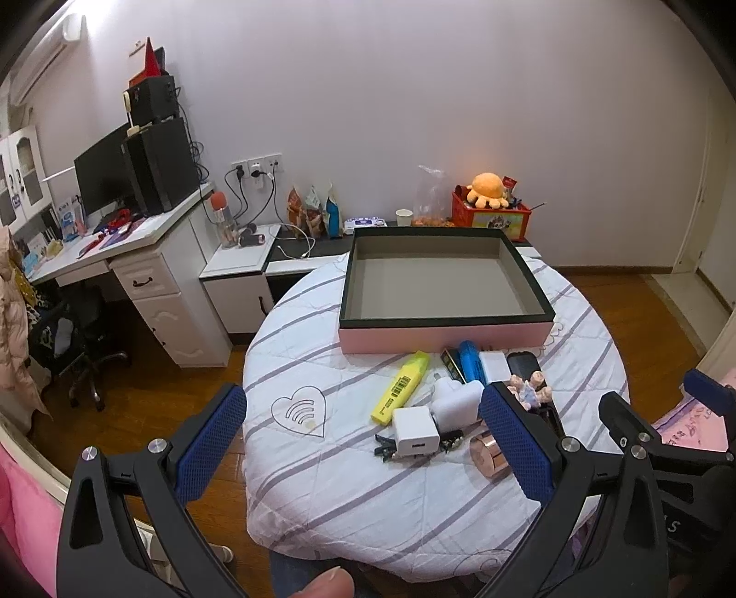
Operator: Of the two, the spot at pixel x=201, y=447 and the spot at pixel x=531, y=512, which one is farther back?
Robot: The spot at pixel x=531, y=512
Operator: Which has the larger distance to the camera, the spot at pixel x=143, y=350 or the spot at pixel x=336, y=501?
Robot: The spot at pixel x=143, y=350
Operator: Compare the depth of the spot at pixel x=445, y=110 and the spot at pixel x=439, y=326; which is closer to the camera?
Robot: The spot at pixel x=439, y=326
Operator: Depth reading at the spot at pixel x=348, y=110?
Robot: About 39.4 in
